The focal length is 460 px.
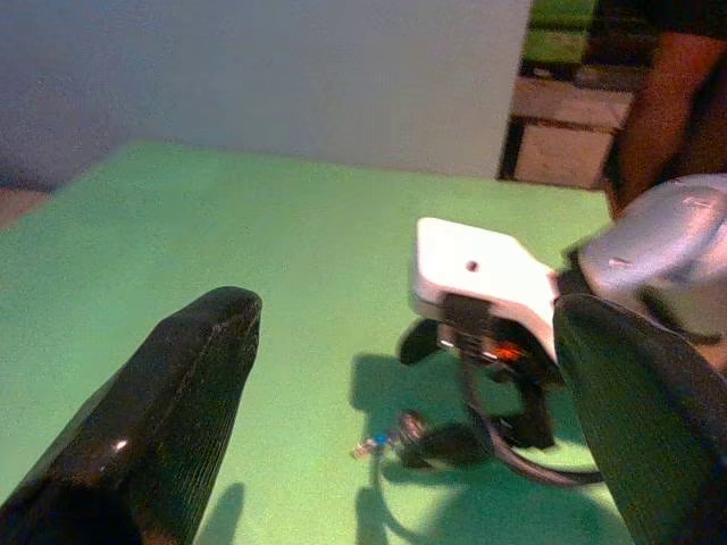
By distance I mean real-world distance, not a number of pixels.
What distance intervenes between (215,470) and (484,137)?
47.7 centimetres

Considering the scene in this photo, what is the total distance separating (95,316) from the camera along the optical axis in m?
0.369

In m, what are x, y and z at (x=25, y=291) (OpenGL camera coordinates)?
(-0.290, -0.014, -0.389)

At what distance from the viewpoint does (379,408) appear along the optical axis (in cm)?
31.0

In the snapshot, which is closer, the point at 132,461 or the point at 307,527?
the point at 132,461

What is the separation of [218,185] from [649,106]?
2.822ft

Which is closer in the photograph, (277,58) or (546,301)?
(546,301)

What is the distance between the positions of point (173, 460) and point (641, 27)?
3.558 feet

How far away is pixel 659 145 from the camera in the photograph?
0.940m

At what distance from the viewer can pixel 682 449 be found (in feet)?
0.208

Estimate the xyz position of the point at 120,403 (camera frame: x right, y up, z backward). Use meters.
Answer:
(-0.032, -0.017, -0.060)

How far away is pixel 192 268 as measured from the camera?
0.411m

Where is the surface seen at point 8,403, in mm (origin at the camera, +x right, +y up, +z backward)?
(-241, -87, -309)

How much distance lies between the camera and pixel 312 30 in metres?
0.455

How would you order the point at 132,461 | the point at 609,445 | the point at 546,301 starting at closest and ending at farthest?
1. the point at 132,461
2. the point at 609,445
3. the point at 546,301

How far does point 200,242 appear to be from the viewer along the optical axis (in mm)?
438

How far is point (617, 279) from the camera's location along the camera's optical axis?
0.199 m

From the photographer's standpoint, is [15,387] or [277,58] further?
[277,58]

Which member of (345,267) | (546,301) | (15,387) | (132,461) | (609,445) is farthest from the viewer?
(345,267)

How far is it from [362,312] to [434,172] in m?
0.234

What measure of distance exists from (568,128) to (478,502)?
2.827 ft

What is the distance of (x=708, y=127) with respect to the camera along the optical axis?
2.982 feet

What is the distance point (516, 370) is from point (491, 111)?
13.43 inches
